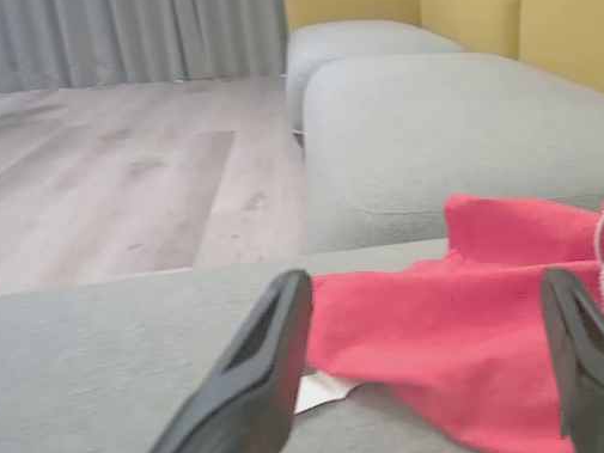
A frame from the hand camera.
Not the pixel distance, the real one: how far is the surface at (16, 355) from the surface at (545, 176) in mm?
525 millimetres
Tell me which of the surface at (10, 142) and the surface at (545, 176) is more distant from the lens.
the surface at (10, 142)
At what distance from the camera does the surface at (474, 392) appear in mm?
232 millimetres
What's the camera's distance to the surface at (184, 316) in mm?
369 millimetres
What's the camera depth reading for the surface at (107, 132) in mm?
2528 millimetres
